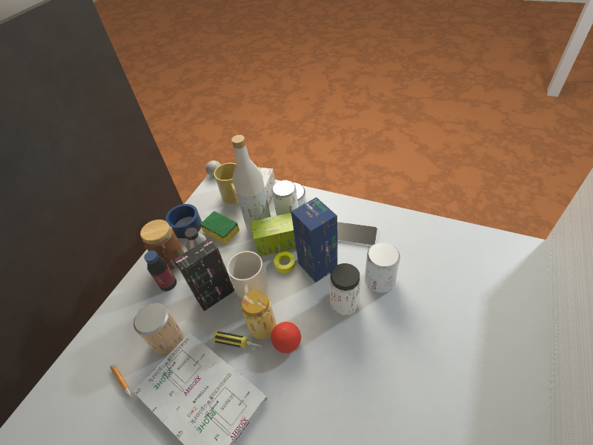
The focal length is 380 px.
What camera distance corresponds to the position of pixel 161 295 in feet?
3.14

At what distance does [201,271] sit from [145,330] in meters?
0.16

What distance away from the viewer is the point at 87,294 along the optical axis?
1216 millimetres

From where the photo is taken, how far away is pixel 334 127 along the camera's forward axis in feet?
9.06

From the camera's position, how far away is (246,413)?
0.74 meters

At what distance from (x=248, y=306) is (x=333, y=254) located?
0.815 feet

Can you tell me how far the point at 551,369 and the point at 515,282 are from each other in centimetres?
21.3

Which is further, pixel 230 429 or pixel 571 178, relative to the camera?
pixel 571 178

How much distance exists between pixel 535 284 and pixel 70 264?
1.27 metres

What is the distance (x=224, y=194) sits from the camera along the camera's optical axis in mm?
1134

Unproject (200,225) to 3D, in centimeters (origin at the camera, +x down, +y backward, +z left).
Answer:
(1.0, -109.6, 28.0)

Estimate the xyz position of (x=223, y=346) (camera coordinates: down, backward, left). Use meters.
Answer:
(0.282, -0.853, 0.166)

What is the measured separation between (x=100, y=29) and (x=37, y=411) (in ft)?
3.17

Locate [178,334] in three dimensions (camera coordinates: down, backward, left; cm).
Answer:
(25.1, -84.5, 26.6)

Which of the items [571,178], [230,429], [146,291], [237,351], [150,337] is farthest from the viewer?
[571,178]

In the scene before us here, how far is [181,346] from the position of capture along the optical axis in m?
0.84

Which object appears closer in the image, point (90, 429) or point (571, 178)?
point (90, 429)

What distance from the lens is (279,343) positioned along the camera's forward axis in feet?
2.60

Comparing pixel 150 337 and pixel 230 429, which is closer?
pixel 230 429

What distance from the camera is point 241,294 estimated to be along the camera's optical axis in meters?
0.92

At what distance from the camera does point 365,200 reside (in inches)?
43.98

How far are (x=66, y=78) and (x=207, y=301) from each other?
2.269 ft

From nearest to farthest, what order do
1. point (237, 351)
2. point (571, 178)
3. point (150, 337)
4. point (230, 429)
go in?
point (230, 429) < point (150, 337) < point (237, 351) < point (571, 178)
